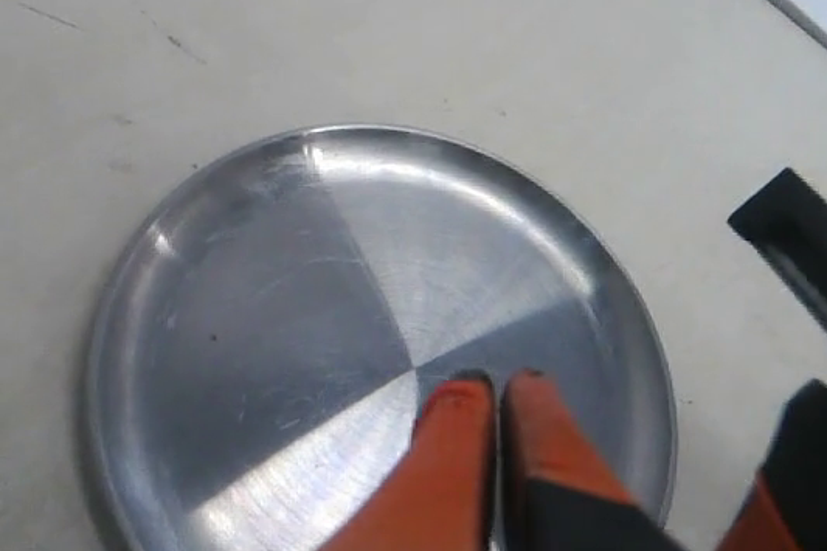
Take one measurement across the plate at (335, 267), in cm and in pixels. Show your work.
Physical size: about 26.0 cm
Edges: (85, 411), (635, 289)
Apparent size = sqrt((635 - 85)^2 + (411 - 289)^2) = 563 px
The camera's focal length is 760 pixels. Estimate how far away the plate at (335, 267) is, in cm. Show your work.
Depth = focal length * physical size / apparent size = 760 * 26.0 / 563 = 35.1 cm
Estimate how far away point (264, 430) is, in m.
0.307
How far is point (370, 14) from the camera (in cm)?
46.9
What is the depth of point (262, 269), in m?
0.344
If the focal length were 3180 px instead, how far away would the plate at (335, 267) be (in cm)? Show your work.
Depth = focal length * physical size / apparent size = 3180 * 26.0 / 563 = 146.9 cm
